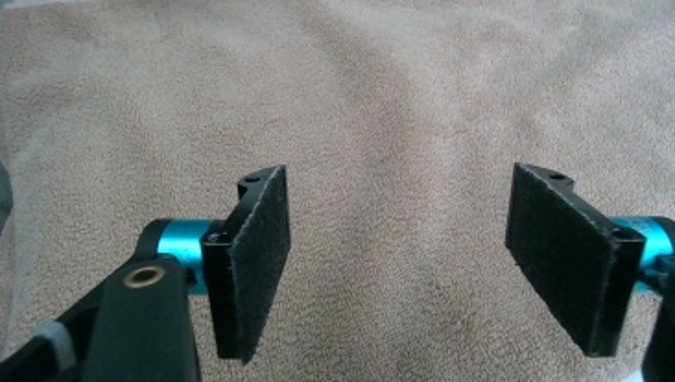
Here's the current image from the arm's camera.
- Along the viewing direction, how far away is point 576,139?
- I'd estimate 18.4cm.
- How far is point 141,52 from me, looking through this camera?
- Somewhere near 27.7cm.
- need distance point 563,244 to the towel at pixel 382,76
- 16.8cm
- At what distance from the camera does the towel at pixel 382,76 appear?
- Around 22.8cm.
